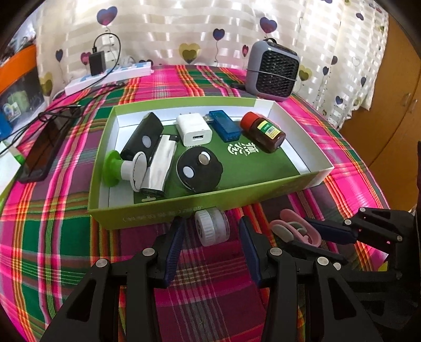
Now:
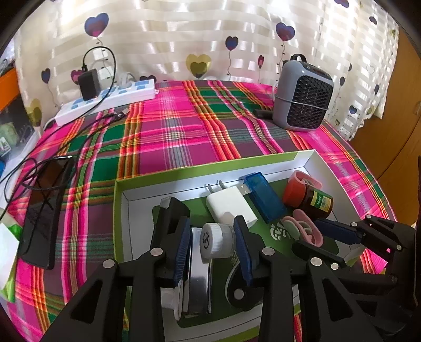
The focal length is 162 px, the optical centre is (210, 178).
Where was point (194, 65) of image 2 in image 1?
[185, 52]
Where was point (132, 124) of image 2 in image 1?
[130, 89]
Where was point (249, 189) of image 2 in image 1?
[211, 118]
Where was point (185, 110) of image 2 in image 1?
[173, 82]
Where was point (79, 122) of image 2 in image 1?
[86, 91]
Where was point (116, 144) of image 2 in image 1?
[116, 100]
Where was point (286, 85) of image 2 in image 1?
[254, 59]
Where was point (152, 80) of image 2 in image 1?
[149, 62]
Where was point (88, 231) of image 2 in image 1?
[83, 148]
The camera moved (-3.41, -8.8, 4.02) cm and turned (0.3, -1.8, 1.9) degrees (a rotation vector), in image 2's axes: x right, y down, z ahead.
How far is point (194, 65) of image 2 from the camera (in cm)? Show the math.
Match in image 1: (185, 52)
Lens distortion: too large to triangulate
Depth by eye ≈ 35.3 cm
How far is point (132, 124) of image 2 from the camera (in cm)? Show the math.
Match in image 1: (130, 89)
Lens distortion: too large to triangulate
Depth by eye ≈ 23.5 cm
